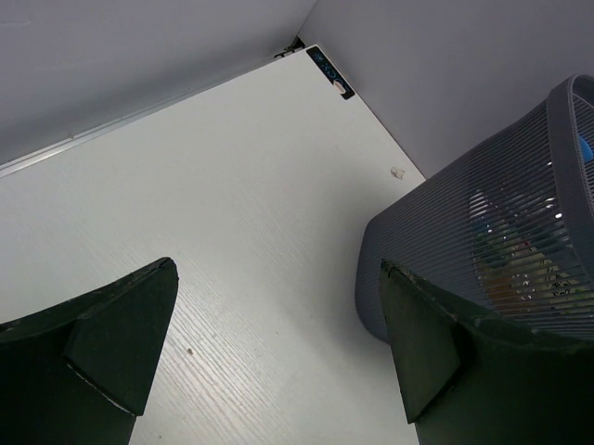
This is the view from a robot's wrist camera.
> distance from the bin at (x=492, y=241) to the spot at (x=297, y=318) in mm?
233 mm
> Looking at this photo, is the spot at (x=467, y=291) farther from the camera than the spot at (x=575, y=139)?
Yes
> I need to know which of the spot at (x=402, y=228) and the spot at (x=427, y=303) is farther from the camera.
The spot at (x=402, y=228)
